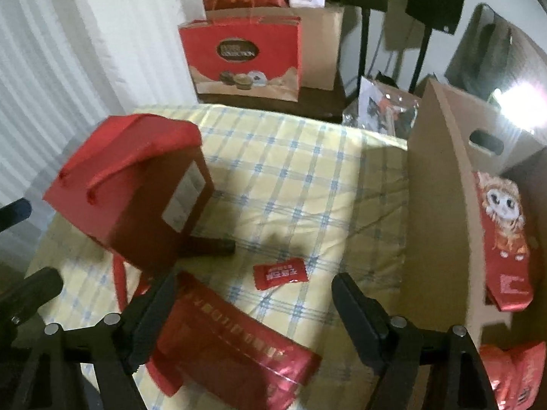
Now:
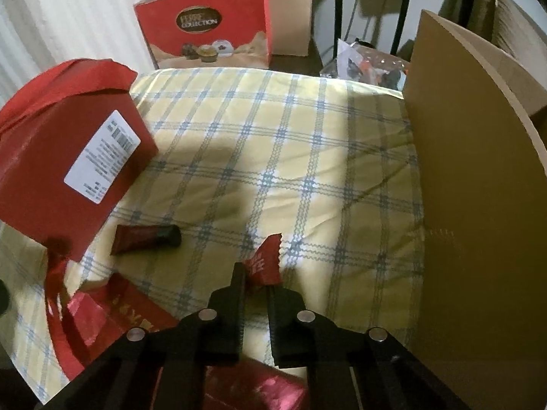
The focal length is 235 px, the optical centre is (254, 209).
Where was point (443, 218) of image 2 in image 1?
[417, 248]
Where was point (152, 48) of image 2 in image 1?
[192, 70]
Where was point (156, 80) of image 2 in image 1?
[207, 115]
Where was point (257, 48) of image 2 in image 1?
[288, 82]
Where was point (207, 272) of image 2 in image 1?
[253, 273]
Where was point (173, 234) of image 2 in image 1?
[232, 246]
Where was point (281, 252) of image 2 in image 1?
[304, 264]
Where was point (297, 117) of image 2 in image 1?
[321, 165]
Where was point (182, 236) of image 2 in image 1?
[236, 248]
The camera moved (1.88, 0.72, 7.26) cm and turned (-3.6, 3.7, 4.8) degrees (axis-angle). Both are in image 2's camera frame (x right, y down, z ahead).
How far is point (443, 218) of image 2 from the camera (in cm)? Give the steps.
Same point in image 1: (417, 248)
Lens distortion: too large to triangulate
Depth ~ 11.3 cm
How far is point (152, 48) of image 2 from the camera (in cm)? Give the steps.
Same point in image 1: (192, 70)
Lens distortion: too large to triangulate
Depth ~ 48.7 cm
